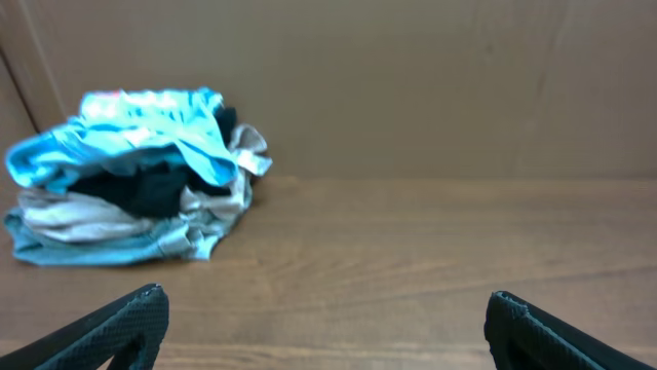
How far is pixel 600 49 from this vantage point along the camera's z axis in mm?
526

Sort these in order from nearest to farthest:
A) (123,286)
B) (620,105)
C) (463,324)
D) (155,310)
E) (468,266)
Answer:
(155,310) < (463,324) < (123,286) < (468,266) < (620,105)

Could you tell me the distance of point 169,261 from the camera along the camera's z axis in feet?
1.326

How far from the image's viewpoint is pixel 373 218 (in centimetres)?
49.8

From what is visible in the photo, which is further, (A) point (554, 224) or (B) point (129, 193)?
(A) point (554, 224)

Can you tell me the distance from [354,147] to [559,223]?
34.1 centimetres

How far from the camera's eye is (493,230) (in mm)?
471

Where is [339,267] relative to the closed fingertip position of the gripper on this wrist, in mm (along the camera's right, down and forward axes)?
(12, 63, 302)

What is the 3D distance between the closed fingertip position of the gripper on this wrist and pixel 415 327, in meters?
0.259

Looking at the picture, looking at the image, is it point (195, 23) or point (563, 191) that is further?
point (563, 191)

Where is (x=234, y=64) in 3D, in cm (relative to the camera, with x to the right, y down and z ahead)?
(-15.3, -19.6, 53.6)

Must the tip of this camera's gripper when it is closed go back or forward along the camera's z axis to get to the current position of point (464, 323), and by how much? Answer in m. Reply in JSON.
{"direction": "forward", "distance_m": 0.229}

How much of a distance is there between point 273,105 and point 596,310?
510mm

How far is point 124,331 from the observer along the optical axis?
0.076 m

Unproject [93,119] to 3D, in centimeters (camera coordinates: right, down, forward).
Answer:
(-31.1, -8.7, 43.5)

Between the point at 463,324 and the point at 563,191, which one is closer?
the point at 463,324

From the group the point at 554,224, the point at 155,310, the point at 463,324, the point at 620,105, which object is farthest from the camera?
the point at 620,105

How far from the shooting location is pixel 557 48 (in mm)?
525

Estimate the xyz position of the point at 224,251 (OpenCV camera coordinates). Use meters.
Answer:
(-0.134, 0.083, 0.424)

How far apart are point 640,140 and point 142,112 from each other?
2.734 ft

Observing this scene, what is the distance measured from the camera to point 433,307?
1.120 ft

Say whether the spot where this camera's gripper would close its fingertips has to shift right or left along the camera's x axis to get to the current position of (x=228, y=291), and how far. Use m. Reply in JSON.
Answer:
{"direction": "left", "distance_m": 0.109}

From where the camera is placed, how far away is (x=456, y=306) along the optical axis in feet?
1.125

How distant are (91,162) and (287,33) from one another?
0.326 meters

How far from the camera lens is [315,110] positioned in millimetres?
572

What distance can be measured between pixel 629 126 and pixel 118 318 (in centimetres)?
78.9

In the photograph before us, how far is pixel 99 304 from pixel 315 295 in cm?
22.3
